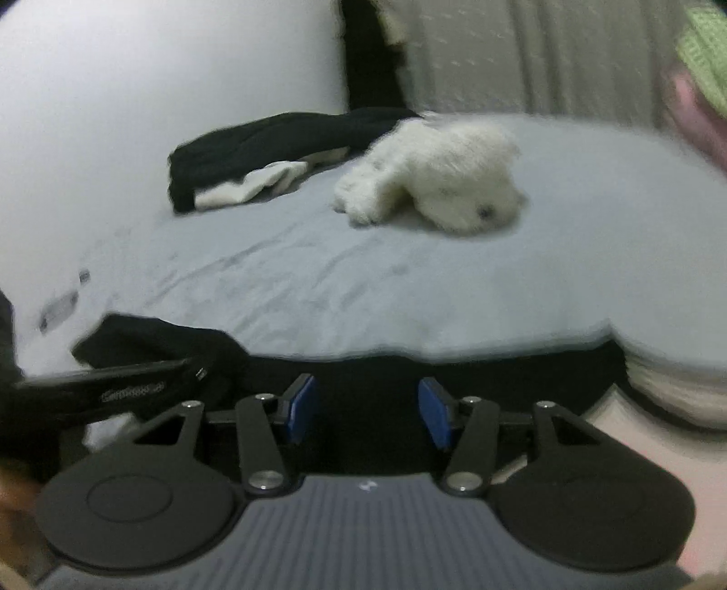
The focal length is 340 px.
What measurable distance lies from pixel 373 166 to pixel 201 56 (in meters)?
1.522

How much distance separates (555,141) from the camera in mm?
612

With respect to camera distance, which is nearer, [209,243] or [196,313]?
[196,313]

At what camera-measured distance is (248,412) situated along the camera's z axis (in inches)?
3.28

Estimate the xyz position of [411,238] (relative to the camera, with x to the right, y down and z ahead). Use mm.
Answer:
(46, -65, 345)

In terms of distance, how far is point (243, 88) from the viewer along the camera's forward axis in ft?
4.752

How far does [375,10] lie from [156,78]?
139.6cm

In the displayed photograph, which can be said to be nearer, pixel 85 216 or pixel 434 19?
pixel 85 216

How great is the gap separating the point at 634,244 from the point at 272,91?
1914mm

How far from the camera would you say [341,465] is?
0.145m

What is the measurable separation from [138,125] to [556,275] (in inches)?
64.95

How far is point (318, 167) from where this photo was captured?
737 mm

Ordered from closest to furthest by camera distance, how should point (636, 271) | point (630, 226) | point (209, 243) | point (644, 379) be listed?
point (644, 379)
point (636, 271)
point (630, 226)
point (209, 243)

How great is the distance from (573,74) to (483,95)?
0.597 meters

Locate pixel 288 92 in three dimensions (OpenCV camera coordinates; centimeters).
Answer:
(-46.0, -121.4, 166.0)

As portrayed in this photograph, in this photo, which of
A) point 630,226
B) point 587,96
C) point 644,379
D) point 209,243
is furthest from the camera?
point 587,96

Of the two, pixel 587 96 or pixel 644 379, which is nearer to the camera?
pixel 644 379

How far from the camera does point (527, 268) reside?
0.266 meters

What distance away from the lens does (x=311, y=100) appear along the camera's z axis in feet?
5.914

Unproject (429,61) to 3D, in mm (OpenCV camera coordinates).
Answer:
(398, -1534, 1748)

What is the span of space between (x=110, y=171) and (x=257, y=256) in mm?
1305

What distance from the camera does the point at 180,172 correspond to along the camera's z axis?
62.2 cm

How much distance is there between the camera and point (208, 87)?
1.304 m
